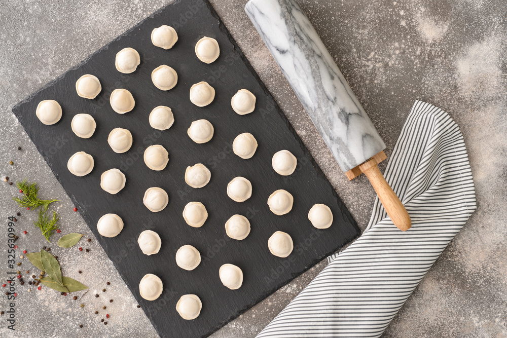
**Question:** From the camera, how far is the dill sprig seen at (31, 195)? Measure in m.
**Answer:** It's about 0.519 m away.

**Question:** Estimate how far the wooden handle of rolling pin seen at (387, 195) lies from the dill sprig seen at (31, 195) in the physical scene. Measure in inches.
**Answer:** 17.8 in or so.

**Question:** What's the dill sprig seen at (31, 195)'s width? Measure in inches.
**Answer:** Around 1.4 in, I'd say.

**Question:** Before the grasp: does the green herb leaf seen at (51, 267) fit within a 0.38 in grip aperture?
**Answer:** No.

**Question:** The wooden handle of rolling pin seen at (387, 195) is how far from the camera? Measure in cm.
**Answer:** Close to 44.5 cm.

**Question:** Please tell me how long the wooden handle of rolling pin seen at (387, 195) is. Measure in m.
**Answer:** Roughly 0.091 m at its longest.

